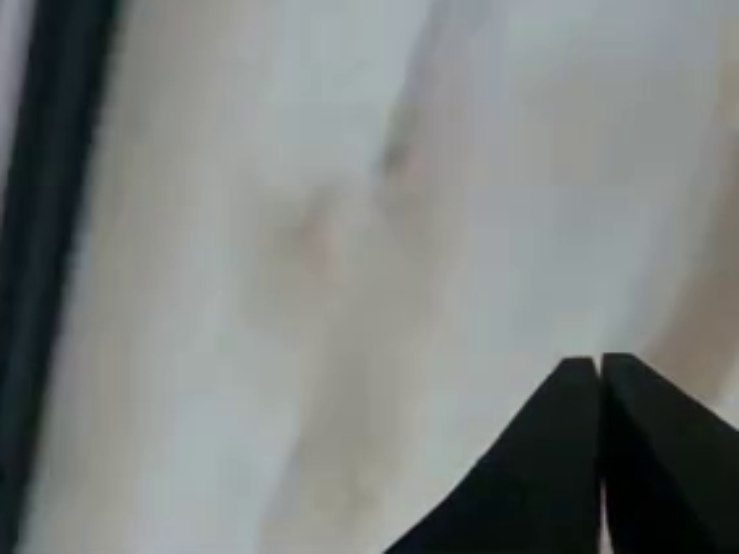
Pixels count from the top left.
The surface at [669, 40] and the surface at [22, 343] are 9.8 in apart.
The distance from the camera to the surface at [669, 40] is 9.1 in.
Measured from the camera, the farther of the surface at [669, 401] and the surface at [385, 215] is the surface at [385, 215].
The range from the camera to the surface at [351, 330] is 11.7 in.
